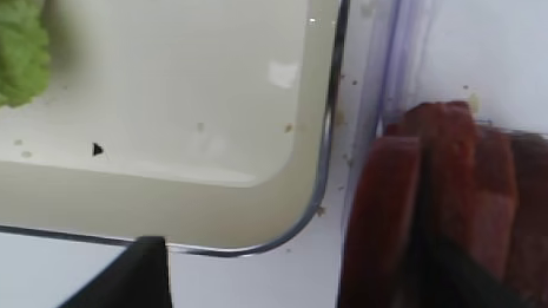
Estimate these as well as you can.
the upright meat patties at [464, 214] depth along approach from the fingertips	1.0 cm
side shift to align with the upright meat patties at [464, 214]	right 3.7 cm
